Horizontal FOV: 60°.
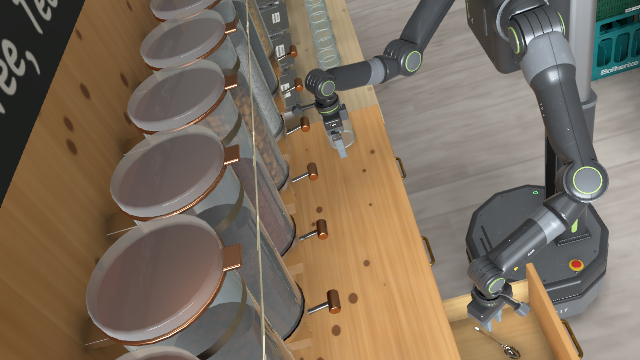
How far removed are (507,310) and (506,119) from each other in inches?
66.94

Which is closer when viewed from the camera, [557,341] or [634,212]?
[557,341]

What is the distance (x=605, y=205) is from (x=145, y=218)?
7.561 ft

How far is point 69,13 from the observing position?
0.86 metres

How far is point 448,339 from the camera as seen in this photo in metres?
1.30

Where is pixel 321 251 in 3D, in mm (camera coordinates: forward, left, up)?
(1586, -4, -203)

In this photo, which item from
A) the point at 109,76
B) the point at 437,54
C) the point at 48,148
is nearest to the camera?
the point at 48,148

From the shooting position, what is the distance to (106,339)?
654mm

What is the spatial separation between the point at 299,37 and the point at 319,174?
1.06m

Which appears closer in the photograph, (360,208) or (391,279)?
(391,279)

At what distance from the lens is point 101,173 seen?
82.0cm

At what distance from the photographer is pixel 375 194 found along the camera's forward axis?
167.8 cm

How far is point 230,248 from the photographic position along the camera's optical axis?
0.61 m

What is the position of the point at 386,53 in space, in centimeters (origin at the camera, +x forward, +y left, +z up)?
(160.5, -19.1, 36.3)

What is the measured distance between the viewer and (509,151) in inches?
111.55

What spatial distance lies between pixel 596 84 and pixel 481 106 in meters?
0.60

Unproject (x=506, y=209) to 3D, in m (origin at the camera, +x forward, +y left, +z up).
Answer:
(2.272, -0.759, -0.120)

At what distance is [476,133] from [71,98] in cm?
249.5

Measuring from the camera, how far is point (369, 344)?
1349mm

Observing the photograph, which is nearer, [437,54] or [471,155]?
[471,155]

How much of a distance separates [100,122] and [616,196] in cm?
231.8

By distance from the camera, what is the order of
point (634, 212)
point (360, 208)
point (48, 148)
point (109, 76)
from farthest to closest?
point (634, 212), point (360, 208), point (109, 76), point (48, 148)

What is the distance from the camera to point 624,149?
104.06 inches
